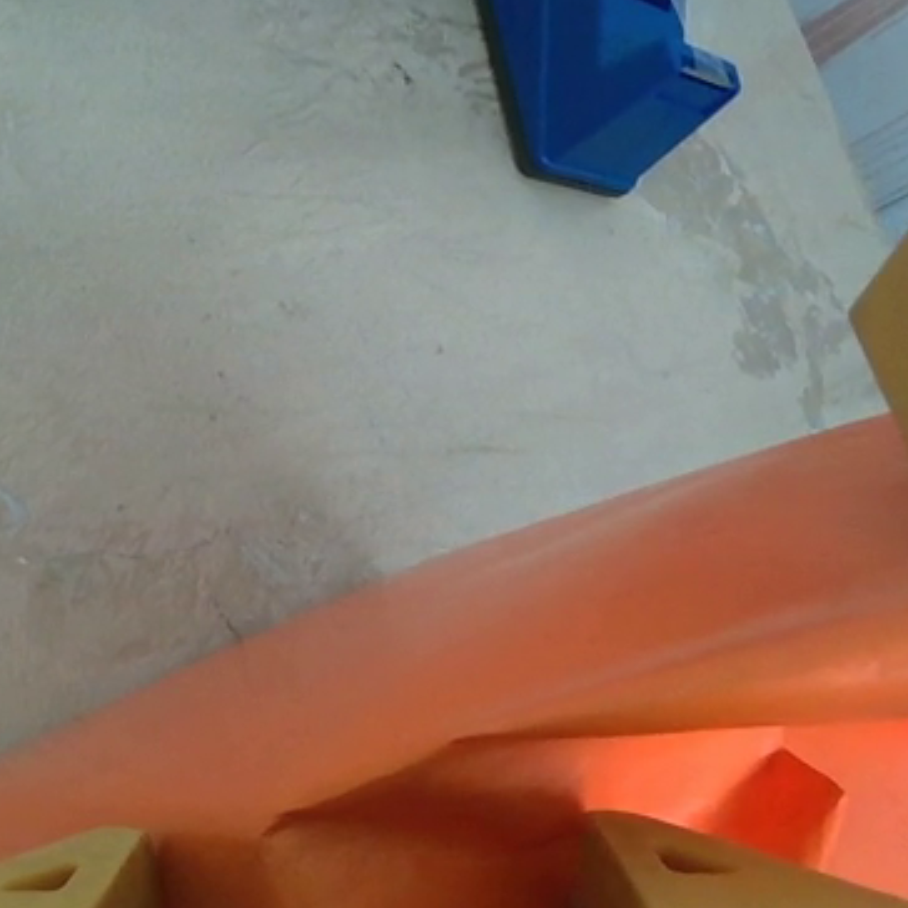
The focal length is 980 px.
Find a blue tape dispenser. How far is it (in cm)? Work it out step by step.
Pixel: (589, 38)
Opposite edges: (491, 67), (685, 20)
Apparent span = sqrt((685 - 491)^2 + (67 - 20)^2) = 200 px
True span ≈ 7.4 cm
Distance from the camera = focal length * true span / apparent span = 980 * 7.4 / 200 = 36.3 cm
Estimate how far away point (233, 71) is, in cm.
30.0
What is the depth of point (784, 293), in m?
0.477
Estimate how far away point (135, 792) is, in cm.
10.3
